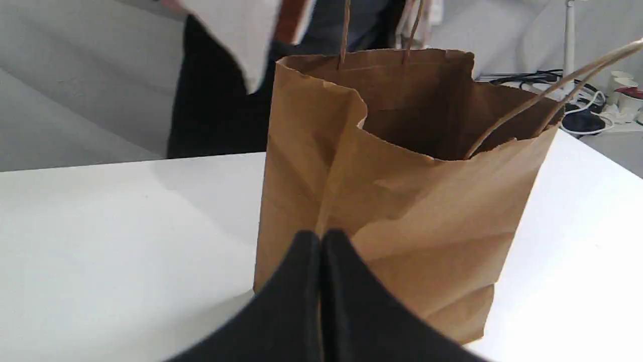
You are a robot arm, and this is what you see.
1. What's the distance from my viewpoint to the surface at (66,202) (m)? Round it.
0.61
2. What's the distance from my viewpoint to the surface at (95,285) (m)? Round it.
0.49
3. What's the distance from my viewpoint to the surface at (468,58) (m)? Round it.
0.43
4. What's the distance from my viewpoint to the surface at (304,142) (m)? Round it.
0.38
